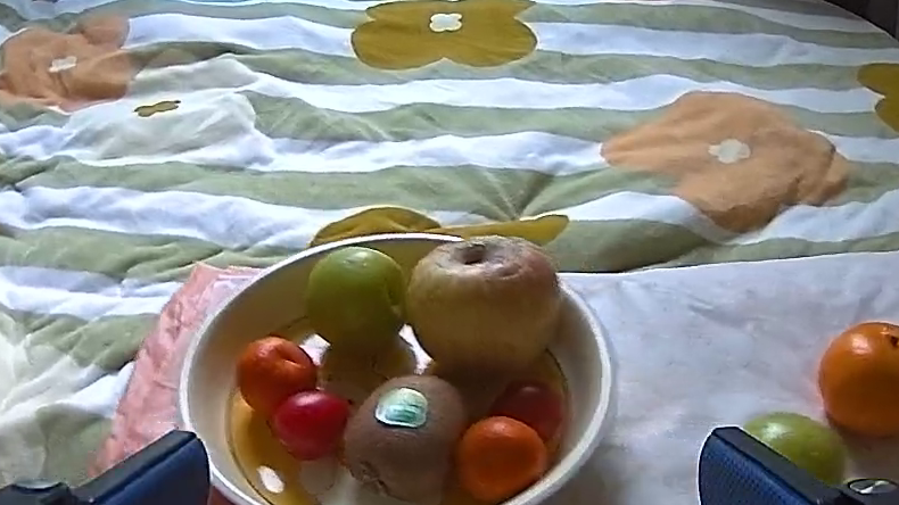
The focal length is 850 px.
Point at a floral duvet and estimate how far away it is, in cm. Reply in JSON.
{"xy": [357, 108], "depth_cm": 103.7}
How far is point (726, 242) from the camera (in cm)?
82.6
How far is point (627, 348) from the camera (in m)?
0.43
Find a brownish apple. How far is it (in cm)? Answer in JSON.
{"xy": [485, 301], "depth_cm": 37.2}
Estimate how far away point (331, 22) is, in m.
1.22
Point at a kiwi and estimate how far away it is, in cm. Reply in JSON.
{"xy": [405, 432], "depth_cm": 33.6}
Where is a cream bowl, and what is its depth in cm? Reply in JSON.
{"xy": [591, 370], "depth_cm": 38.1}
